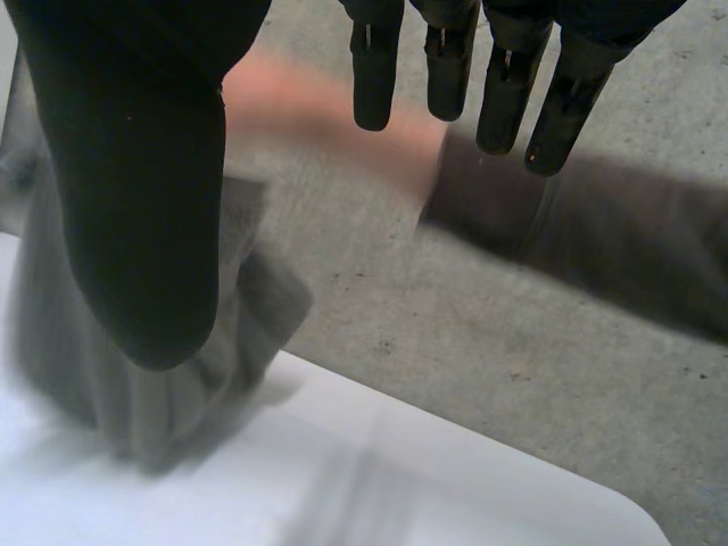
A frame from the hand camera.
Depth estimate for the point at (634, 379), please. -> The point at (634, 379) sits about 649 millimetres away.
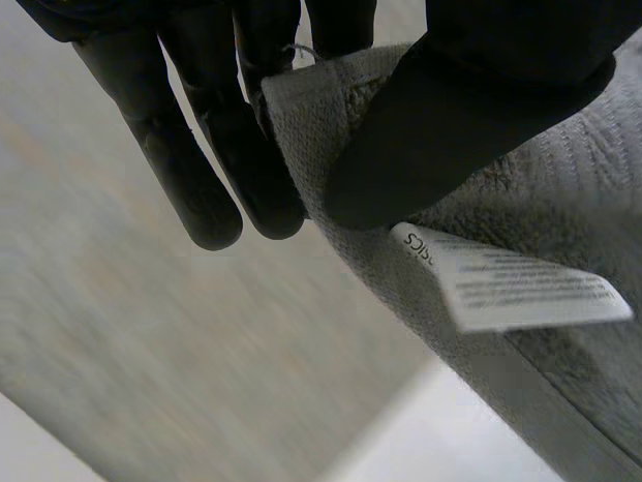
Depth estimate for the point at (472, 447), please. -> The point at (472, 447) sits about 422 millimetres away.
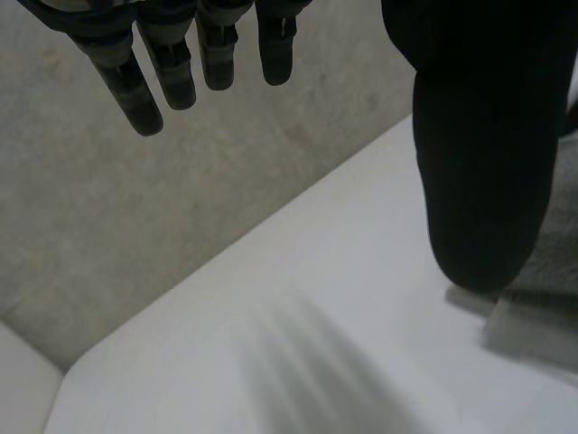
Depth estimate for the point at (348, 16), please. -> The point at (348, 16) sits about 686 millimetres away.
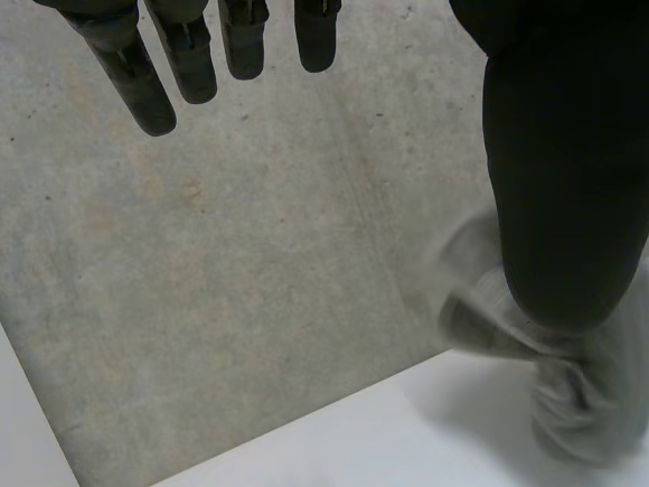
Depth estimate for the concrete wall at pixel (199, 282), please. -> The concrete wall at pixel (199, 282) sits about 691 millimetres away.
